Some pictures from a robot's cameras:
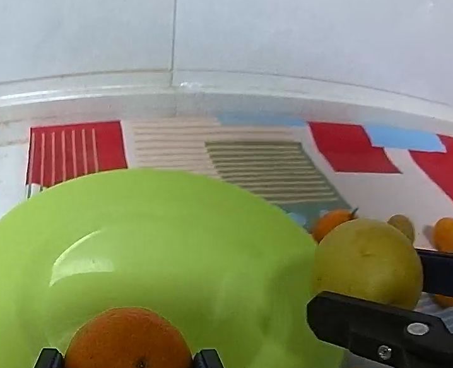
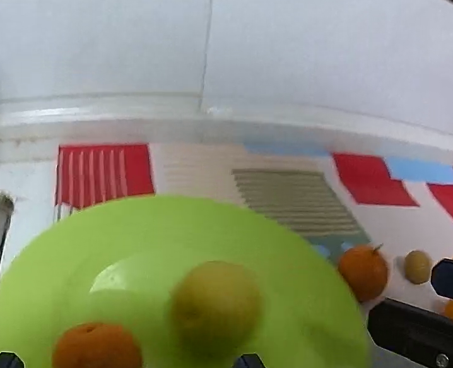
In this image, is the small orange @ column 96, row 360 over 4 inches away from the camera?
yes
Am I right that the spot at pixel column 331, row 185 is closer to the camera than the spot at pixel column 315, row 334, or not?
no
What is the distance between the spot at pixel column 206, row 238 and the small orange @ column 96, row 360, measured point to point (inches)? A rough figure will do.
approx 6 inches
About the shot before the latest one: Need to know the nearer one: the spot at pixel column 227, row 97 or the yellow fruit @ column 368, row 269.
The yellow fruit @ column 368, row 269 is closest.
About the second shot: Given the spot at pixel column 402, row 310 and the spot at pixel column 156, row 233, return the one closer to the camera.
Should be the spot at pixel column 402, row 310.
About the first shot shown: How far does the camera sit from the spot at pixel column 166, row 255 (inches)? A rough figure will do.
Looks like 9 inches.
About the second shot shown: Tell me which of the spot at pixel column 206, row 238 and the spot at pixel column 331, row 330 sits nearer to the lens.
That would be the spot at pixel column 331, row 330.
